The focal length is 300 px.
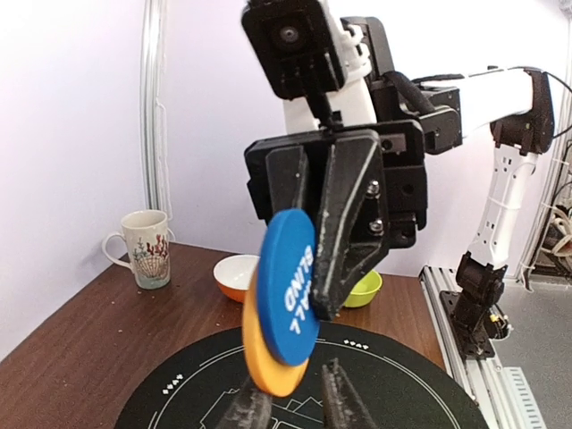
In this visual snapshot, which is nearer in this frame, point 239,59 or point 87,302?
point 87,302

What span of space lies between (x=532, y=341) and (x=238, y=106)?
0.81m

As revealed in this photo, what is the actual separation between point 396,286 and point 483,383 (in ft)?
0.97

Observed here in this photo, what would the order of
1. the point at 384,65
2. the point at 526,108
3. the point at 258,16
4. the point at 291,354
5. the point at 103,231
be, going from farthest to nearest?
the point at 103,231 → the point at 526,108 → the point at 384,65 → the point at 258,16 → the point at 291,354

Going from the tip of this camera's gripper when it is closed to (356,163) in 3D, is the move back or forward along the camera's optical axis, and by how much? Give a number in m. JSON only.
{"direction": "forward", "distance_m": 0.030}

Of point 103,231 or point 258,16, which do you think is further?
point 103,231

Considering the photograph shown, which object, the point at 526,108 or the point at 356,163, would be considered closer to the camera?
the point at 356,163

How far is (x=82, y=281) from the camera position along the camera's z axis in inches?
20.47

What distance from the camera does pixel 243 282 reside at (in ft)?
1.85

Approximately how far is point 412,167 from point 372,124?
0.03m

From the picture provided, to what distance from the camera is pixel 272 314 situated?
7.0cm

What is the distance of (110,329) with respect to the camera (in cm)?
42.6

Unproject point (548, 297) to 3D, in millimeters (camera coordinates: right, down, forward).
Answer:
(648, 188, 565)

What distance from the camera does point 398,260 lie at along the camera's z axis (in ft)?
2.36

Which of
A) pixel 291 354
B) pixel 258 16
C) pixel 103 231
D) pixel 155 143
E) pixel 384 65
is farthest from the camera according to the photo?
pixel 155 143

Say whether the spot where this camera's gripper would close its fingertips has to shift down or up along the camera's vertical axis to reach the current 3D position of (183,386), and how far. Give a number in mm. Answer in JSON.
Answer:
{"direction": "down", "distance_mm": 170}

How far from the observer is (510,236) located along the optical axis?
400 millimetres

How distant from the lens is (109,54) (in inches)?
19.73

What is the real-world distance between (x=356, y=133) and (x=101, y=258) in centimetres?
65.2

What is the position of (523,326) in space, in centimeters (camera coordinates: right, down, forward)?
(47.6, 21.5, 47.7)

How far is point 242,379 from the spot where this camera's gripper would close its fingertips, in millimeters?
335

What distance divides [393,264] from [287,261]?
2.285ft

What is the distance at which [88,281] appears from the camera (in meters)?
0.54

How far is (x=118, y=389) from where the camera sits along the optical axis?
12.74 inches

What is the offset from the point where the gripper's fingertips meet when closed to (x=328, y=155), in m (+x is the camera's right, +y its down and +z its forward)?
(0.014, -0.083, 0.040)

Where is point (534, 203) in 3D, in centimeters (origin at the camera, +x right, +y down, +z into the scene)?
(59.2, -5.0, 58.2)

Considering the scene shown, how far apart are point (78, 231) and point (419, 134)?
62.6 centimetres
